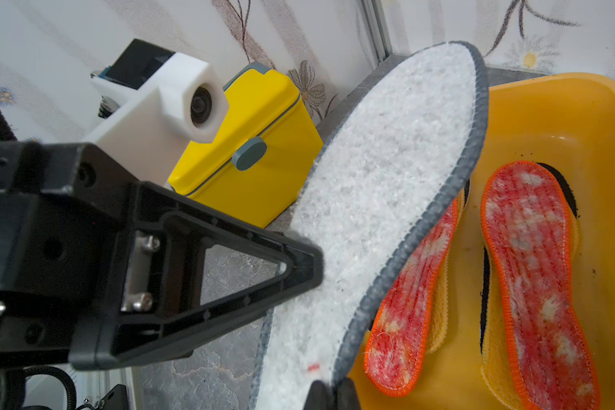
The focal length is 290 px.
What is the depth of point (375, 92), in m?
0.152
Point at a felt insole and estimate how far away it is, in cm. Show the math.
Position in the image: (390, 172)
Endpoints: (251, 398), (468, 44)
Size in pixels = √((468 − 251)² + (398 − 44)²) = 415 px
True size ≈ 15.8 cm
Depth = focal length × true size ÷ size in pixels = 290 × 15.8 ÷ 415 = 11.0 cm
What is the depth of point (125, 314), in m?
0.093
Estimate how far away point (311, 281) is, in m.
0.116
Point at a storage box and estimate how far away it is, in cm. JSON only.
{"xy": [267, 135], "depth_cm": 38.9}
